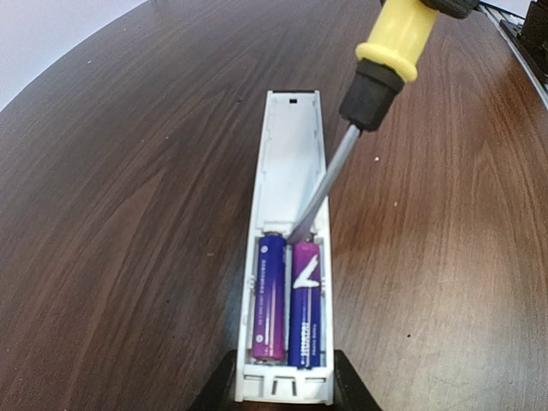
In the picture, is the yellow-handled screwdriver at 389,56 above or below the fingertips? The yellow-handled screwdriver at 389,56 appears above the fingertips in the picture.
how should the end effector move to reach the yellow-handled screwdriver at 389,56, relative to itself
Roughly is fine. The yellow-handled screwdriver at 389,56 is 27 millimeters right, 98 millimeters up and 13 millimeters forward.
